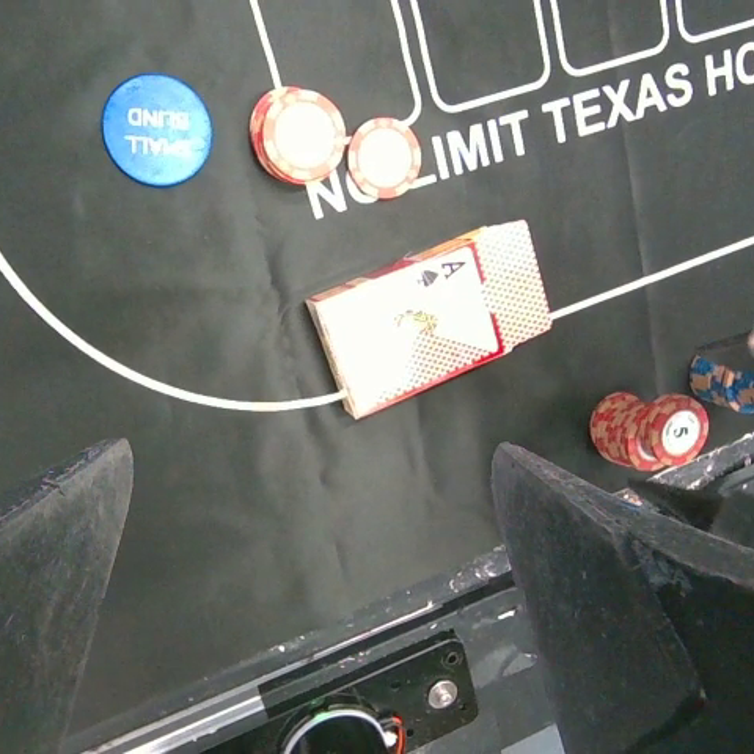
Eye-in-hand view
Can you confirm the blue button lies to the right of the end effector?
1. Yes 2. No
2
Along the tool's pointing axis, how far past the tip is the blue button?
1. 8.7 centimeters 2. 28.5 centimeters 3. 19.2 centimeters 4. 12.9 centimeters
3
